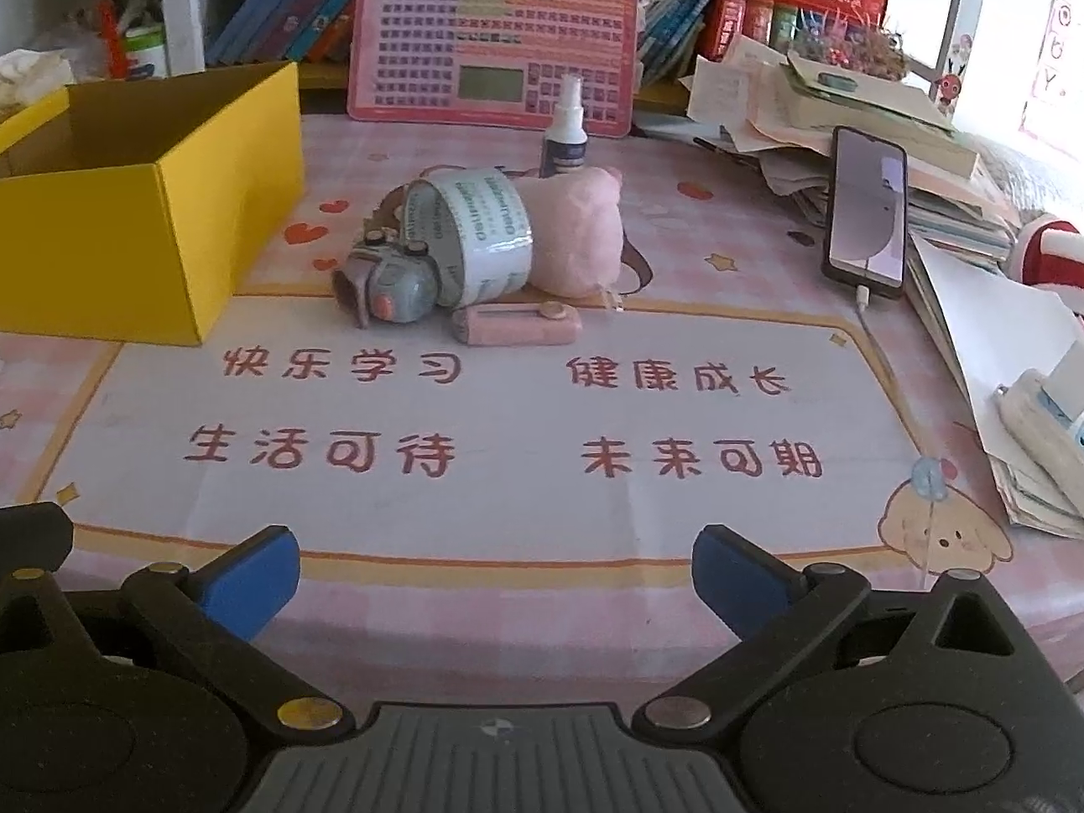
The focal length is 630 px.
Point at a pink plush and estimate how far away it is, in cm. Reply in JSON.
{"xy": [581, 227], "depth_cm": 35.9}
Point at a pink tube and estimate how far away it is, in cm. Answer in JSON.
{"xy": [518, 324], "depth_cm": 35.9}
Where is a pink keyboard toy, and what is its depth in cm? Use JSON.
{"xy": [493, 47], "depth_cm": 62.0}
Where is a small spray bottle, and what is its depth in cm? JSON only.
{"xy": [566, 131], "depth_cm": 43.4}
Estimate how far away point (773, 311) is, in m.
0.414
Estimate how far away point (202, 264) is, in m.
0.333
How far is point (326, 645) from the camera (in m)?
0.223
